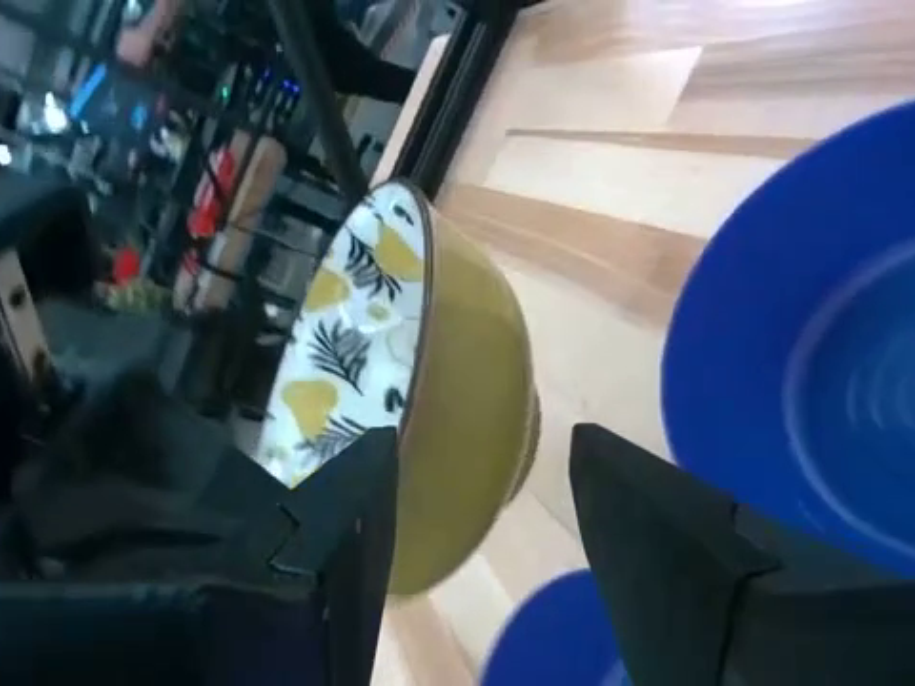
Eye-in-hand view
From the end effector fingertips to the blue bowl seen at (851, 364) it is 140 mm.
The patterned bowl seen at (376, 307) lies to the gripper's left.
